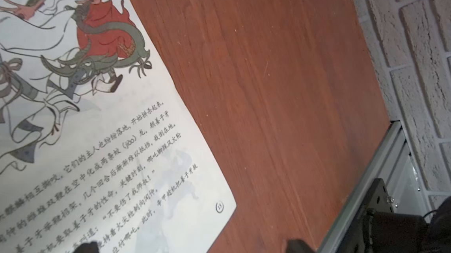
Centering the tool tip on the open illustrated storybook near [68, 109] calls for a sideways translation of 0.076 m left.
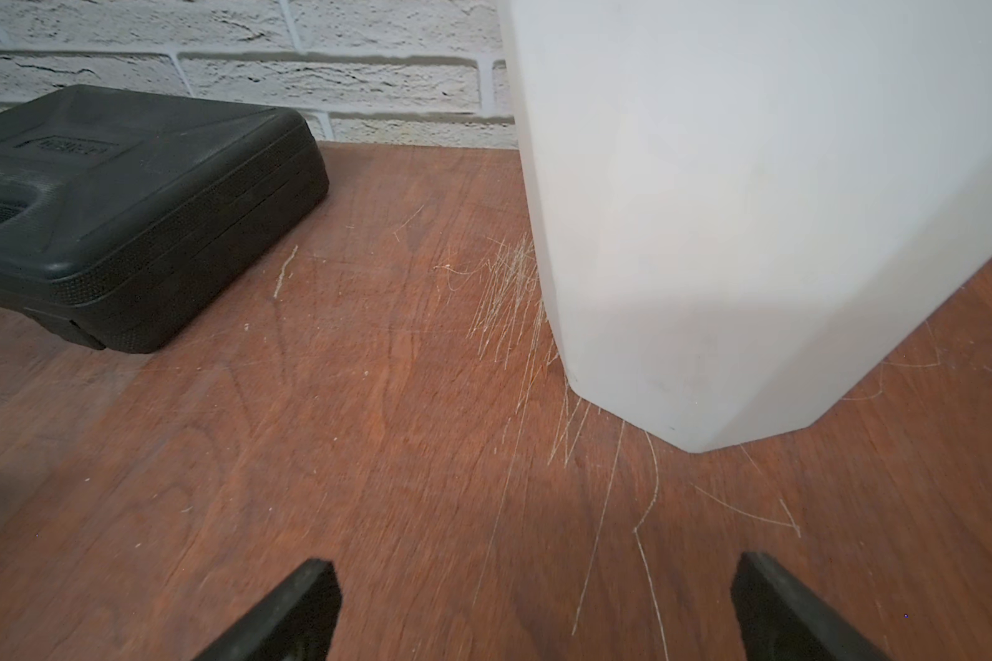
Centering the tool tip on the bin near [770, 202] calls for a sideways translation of 0.053 m right.
